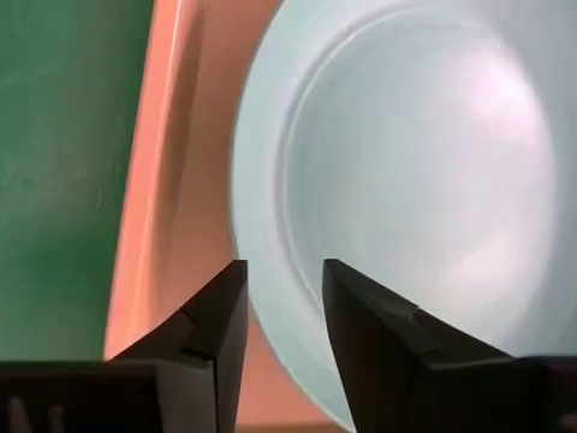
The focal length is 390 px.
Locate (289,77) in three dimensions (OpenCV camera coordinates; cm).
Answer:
(0.0, -6.0, 17.0)

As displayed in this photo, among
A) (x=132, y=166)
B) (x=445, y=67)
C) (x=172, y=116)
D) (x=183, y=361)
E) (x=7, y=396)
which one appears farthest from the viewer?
(x=445, y=67)

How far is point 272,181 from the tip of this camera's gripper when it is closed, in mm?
72

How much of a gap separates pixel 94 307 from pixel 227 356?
11.8cm

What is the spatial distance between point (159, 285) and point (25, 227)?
5.8 centimetres

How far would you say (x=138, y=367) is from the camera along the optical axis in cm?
3.5

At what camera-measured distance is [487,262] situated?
0.752 feet

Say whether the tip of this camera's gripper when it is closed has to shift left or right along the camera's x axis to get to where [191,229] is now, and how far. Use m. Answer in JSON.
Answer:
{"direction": "left", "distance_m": 0.045}

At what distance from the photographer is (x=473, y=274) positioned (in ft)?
0.74

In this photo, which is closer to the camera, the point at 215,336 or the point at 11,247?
the point at 215,336

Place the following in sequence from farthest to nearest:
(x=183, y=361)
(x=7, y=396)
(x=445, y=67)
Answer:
(x=445, y=67)
(x=183, y=361)
(x=7, y=396)

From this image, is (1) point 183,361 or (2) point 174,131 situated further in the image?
(2) point 174,131

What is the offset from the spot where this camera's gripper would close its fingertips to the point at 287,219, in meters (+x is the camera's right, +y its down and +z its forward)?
(-0.003, -0.016, 0.069)

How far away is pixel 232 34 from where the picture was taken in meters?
0.18

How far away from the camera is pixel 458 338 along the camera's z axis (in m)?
0.07

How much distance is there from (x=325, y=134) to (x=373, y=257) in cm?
6.6

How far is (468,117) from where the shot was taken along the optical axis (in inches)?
8.60

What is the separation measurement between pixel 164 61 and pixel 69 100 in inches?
1.66

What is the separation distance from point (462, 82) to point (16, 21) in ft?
0.69

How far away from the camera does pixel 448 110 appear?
0.21m

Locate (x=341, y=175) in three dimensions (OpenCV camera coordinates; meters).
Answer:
(0.025, -0.020, 0.190)

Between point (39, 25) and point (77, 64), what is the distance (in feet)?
0.07

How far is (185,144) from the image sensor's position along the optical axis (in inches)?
6.74

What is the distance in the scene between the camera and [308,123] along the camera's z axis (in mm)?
182

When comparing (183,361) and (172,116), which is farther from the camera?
(172,116)

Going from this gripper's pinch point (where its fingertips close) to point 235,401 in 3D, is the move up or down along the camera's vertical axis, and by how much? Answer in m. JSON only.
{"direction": "down", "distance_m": 0.021}

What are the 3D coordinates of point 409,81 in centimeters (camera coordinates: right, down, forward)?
(6.1, -6.9, 20.2)
